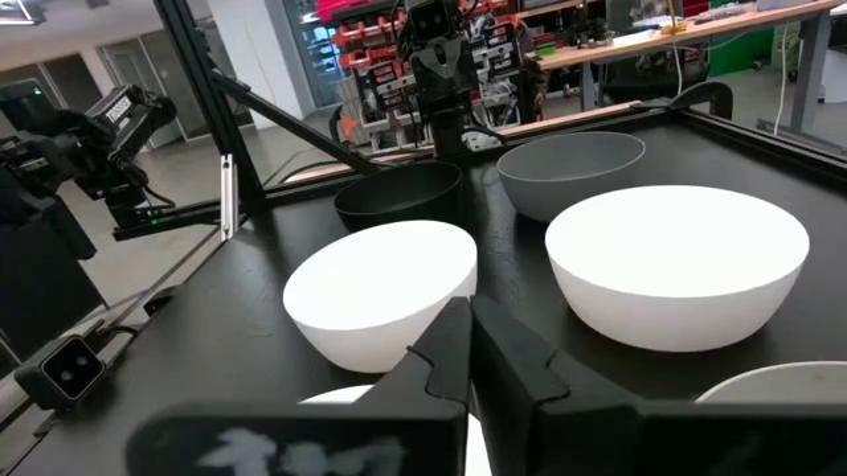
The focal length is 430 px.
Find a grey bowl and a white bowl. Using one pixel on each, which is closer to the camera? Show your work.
Grey bowl: pixel (584, 160), depth ~ 56.2 cm
White bowl: pixel (678, 258), depth ~ 34.1 cm
Depths: 34.1 < 56.2
Closer: white bowl
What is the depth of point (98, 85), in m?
4.445
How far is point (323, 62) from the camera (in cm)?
491.1
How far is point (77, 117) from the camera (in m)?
0.708
